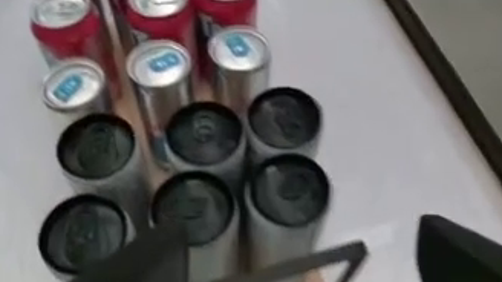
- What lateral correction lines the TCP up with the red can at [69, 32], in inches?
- Left by 7 inches.
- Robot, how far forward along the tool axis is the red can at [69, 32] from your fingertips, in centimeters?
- 36 centimeters.
